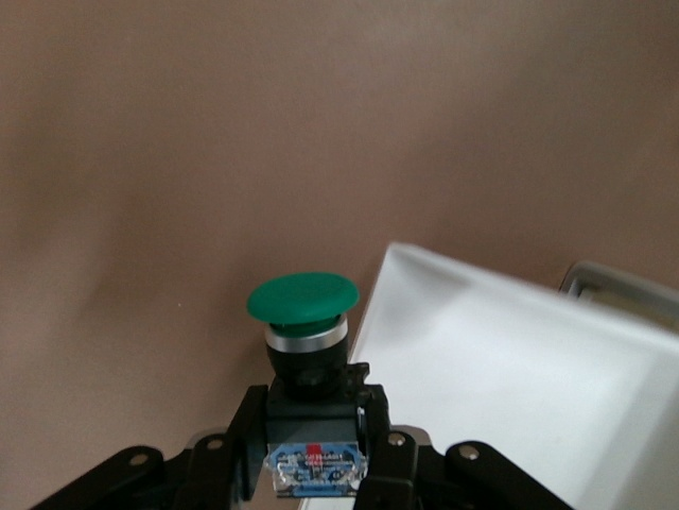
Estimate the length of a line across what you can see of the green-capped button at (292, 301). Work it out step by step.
Actual size ≈ 3.7 cm
Endpoints: (247, 301), (355, 301)
Size in the image = 355 - 247 = 108 px
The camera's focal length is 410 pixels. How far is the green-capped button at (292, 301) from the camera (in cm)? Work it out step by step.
Depth = focal length · actual size / size in the image = 410 · 3.7 / 108 = 14.0 cm
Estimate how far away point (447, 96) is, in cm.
27.6
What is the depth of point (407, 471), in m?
0.100
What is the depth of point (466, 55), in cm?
27.0
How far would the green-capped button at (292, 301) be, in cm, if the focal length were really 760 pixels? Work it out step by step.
Depth = focal length · actual size / size in the image = 760 · 3.7 / 108 = 26.0 cm
